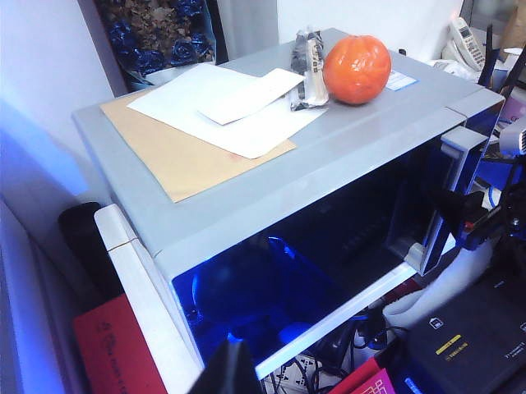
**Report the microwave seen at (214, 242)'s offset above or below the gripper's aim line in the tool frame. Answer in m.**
Move the gripper 0.103m down.

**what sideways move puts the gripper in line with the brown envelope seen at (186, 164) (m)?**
0.079m to the left, approximately.

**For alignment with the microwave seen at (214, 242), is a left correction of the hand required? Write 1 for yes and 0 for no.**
1

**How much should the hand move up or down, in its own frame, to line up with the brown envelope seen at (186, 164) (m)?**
The gripper should go 0.076m down.

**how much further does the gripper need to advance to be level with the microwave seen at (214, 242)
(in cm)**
18.7cm from the fingertips.

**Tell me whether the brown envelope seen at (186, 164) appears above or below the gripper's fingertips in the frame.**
In the frame, the brown envelope seen at (186, 164) is above the gripper's fingertips.

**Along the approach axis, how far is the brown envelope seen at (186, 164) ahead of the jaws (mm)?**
Still 287mm.

